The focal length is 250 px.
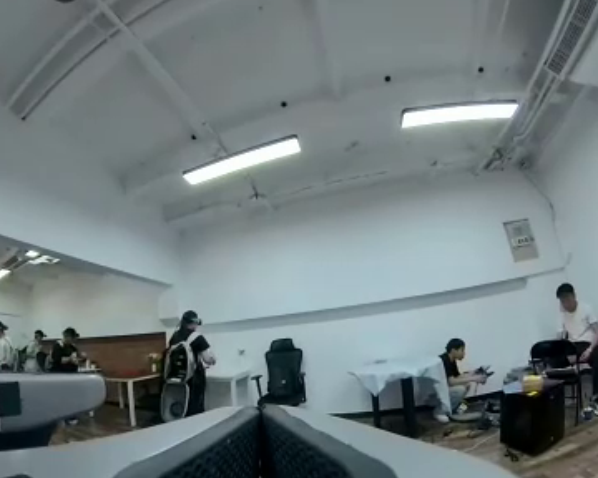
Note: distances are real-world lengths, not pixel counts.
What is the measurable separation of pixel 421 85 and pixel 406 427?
382.9cm

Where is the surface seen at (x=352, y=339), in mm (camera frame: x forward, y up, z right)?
(3273, -1351, 771)

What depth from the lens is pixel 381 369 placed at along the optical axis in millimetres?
2437

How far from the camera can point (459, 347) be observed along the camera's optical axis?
2.62 metres

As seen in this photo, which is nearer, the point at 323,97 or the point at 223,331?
the point at 323,97

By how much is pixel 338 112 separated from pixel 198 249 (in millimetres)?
3076

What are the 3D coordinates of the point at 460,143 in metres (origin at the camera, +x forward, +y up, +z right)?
(3.398, 1.425, 2.334)

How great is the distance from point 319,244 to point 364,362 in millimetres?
1794

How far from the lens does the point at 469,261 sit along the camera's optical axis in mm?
3247

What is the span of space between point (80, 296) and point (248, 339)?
447.4 cm

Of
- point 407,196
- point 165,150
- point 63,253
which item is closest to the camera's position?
point 63,253

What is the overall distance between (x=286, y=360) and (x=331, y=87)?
132.24 inches

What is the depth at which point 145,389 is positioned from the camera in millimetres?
3337

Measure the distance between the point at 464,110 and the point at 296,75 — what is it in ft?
5.39

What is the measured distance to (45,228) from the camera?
1.89 meters

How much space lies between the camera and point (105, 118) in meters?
2.30

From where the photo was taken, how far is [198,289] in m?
3.97

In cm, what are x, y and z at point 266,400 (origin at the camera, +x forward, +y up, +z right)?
(265.7, -197.2, -35.5)

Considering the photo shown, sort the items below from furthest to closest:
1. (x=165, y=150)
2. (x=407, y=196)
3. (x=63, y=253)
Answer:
(x=407, y=196) → (x=165, y=150) → (x=63, y=253)

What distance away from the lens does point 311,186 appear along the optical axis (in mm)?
3731

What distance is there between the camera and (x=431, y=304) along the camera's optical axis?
3.22m

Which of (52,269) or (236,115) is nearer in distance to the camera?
(236,115)
